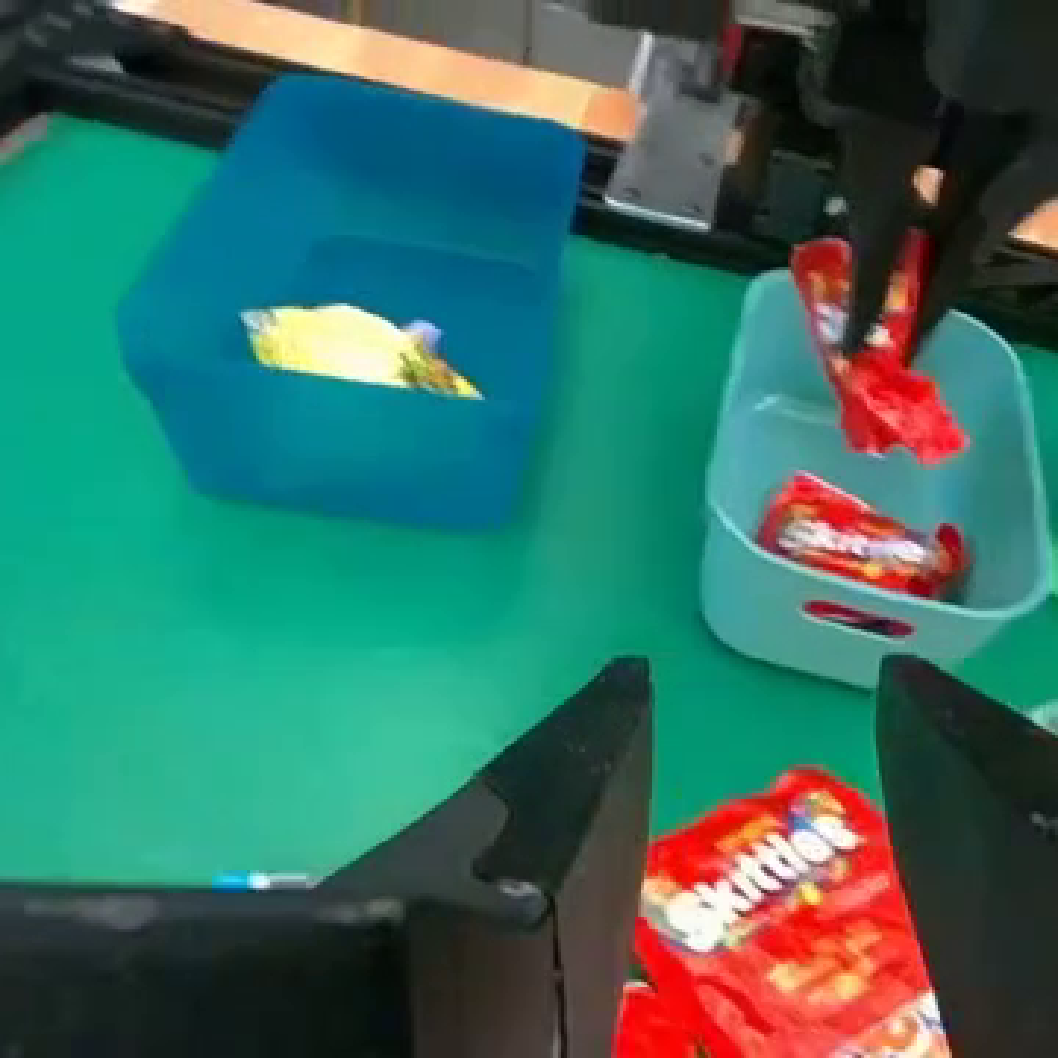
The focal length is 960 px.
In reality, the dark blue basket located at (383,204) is 15.7 cm wide.
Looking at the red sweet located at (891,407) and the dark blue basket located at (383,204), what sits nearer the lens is the red sweet.
